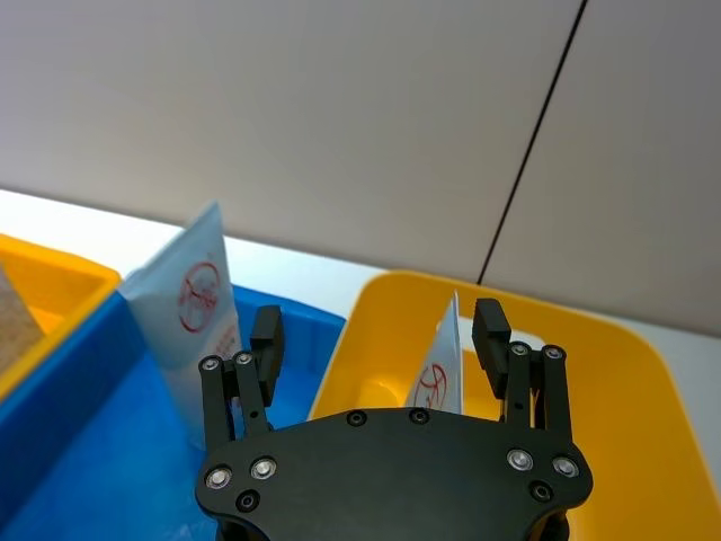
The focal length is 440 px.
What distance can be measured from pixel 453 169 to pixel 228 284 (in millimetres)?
244

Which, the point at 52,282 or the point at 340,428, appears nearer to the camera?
the point at 340,428

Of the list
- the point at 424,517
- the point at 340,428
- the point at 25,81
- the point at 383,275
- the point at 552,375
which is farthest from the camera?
the point at 25,81

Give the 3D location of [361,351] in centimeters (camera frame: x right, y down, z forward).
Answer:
(-0.1, 6.1, 32.9)

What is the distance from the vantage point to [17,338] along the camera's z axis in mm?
309

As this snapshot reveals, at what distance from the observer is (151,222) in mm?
504

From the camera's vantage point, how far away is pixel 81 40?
372 millimetres

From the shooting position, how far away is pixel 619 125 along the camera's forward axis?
348 millimetres

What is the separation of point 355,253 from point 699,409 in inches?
14.01

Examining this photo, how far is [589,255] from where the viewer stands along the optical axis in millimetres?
432

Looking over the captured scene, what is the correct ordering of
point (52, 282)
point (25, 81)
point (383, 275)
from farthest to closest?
point (25, 81) → point (52, 282) → point (383, 275)

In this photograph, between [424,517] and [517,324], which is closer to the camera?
[424,517]

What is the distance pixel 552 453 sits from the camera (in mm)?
104

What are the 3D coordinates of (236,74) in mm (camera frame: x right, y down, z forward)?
(-106, -163, 370)

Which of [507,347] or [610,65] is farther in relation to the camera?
[610,65]

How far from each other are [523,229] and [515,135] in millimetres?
99

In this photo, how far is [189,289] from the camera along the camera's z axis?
21.5cm

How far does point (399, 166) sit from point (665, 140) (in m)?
0.21

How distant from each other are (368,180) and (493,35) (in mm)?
162

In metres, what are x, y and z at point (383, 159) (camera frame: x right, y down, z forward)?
(0.019, -0.100, 0.407)

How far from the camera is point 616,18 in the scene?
0.30 m

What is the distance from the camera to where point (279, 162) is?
42.6 centimetres

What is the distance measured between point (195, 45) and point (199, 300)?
0.801 ft
